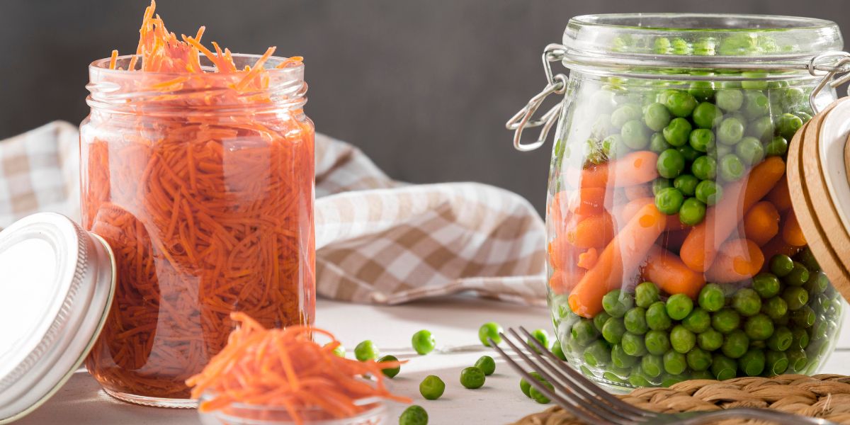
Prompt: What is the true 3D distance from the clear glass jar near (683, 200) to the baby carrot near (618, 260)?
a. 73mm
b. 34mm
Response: b. 34mm

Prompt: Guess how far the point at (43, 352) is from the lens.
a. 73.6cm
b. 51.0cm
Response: b. 51.0cm

